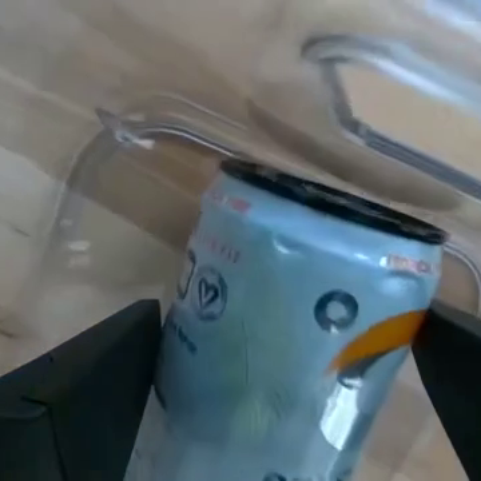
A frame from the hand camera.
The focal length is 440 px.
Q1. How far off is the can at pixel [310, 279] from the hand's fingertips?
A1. Roughly 3.0 centimeters.

